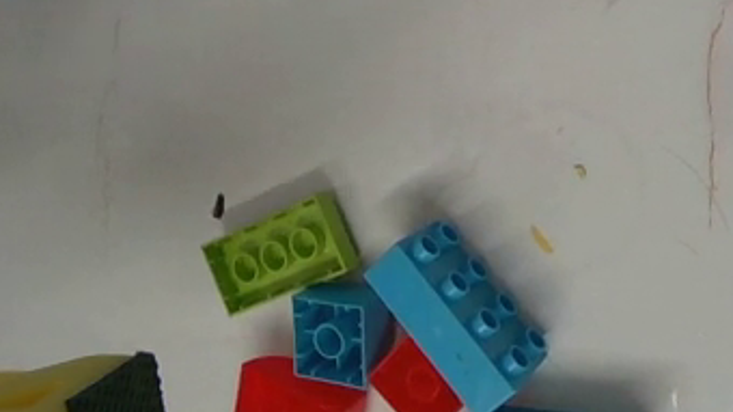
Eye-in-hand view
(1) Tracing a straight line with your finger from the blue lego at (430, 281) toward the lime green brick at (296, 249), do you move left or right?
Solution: left
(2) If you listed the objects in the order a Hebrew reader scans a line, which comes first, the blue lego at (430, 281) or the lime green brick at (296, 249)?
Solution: the blue lego
